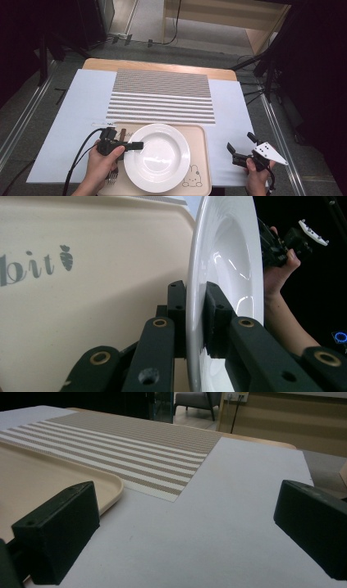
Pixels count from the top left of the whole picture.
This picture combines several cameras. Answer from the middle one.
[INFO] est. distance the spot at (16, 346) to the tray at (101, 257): 0.086 metres.
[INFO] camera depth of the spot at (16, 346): 0.090 metres.
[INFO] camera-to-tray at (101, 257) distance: 0.150 metres.
